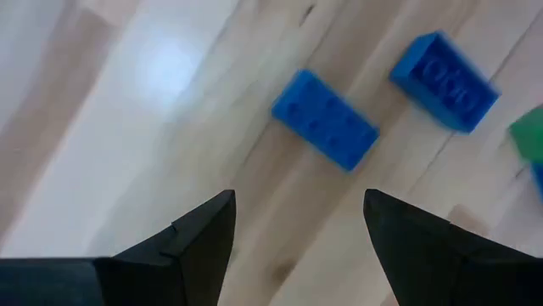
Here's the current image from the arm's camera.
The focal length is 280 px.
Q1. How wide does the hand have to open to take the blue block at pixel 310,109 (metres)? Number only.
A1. 0.032

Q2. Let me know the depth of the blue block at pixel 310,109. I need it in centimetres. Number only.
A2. 16.2

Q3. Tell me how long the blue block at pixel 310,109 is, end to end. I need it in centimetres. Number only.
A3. 6.4

